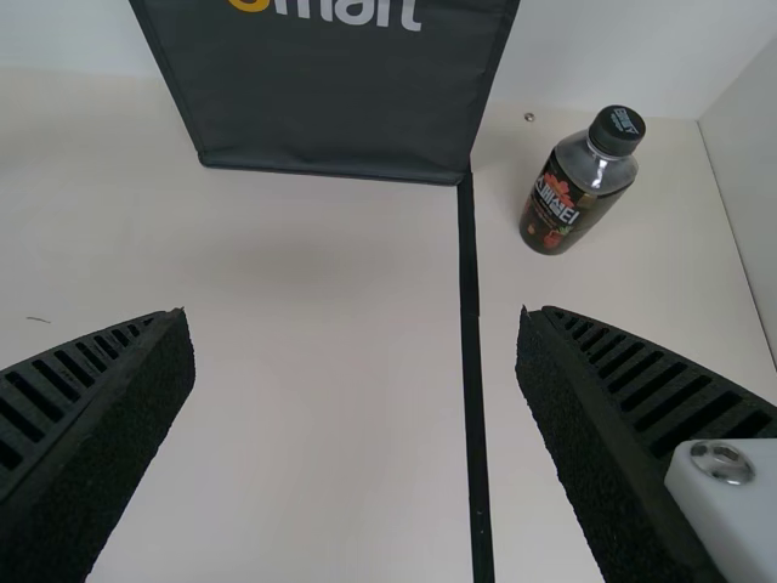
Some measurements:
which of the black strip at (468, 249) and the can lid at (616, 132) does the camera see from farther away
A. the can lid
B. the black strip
B.
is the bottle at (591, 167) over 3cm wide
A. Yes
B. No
A.
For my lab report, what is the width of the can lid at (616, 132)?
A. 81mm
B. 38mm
B.
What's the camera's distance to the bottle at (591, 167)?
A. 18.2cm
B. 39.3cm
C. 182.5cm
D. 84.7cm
B.
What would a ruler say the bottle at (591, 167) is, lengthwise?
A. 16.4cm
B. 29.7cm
A.
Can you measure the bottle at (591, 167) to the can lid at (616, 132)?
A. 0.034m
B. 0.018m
A.
